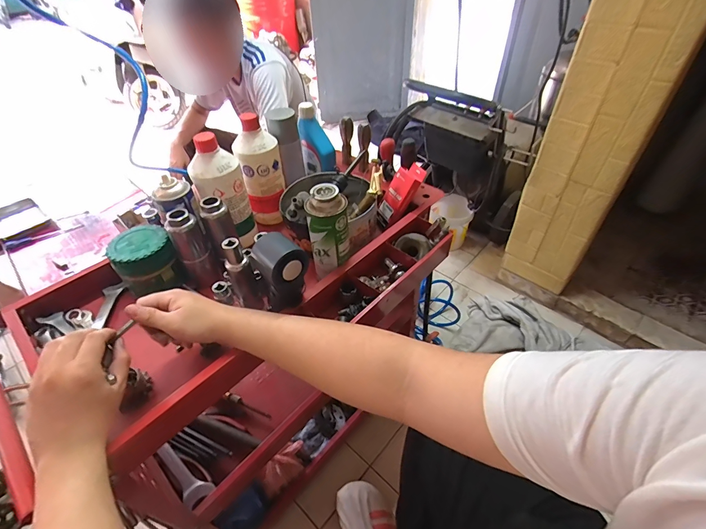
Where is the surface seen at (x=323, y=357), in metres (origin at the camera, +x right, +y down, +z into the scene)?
(-0.035, 0.109, 0.413)

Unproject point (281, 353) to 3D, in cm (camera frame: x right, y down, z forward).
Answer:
(-8.9, 11.1, 43.9)

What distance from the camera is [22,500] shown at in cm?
36.3

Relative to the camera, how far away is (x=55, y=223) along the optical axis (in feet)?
5.701

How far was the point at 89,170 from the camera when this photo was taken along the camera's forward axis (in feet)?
6.825

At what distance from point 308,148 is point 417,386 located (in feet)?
2.044

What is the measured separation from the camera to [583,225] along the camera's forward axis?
122.1cm

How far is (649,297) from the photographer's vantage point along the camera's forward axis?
148.4cm

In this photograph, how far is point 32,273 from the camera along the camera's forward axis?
1479 millimetres

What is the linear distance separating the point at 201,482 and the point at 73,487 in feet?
1.315

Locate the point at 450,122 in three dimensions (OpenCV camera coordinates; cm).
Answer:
(36.5, -53.2, 132.1)

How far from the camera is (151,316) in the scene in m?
0.450

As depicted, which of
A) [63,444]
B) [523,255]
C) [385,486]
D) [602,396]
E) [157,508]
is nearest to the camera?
[602,396]

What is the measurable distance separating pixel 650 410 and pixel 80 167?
276.3 centimetres

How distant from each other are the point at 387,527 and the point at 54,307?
0.842 metres

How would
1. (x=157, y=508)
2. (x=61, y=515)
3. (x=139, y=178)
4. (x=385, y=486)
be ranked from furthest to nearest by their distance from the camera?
(x=139, y=178)
(x=385, y=486)
(x=157, y=508)
(x=61, y=515)

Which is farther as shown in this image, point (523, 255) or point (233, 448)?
point (523, 255)

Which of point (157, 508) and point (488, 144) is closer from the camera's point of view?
point (157, 508)

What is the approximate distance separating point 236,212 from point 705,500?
2.179 feet

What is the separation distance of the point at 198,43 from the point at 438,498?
1.506 m

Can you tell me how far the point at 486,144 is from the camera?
125.9 centimetres

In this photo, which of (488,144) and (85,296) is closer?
(85,296)

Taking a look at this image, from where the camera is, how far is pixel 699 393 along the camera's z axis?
0.191 meters
